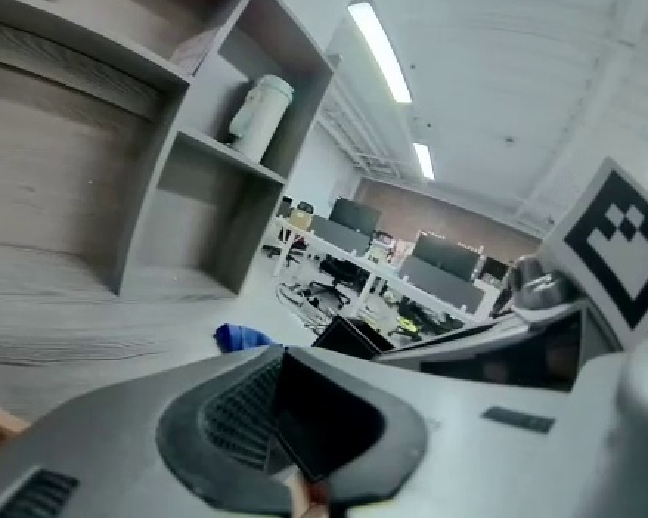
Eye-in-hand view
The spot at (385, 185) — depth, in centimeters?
506.2 centimeters
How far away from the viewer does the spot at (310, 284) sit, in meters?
3.319 meters
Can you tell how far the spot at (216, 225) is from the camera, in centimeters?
48.1 centimeters
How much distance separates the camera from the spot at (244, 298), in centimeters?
47.3 centimeters
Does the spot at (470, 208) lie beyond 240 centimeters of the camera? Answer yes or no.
Yes
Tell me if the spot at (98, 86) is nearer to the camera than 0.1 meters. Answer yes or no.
No
